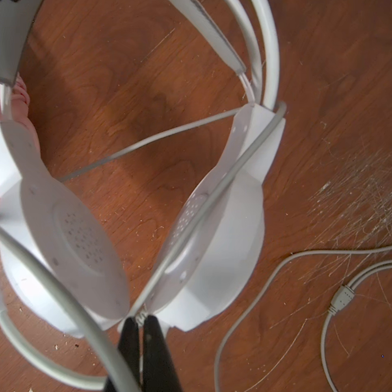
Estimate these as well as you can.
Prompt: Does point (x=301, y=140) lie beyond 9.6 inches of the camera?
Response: Yes

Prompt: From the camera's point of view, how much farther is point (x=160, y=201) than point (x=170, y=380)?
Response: Around 9.6 inches

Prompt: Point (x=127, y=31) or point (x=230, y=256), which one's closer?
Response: Point (x=230, y=256)

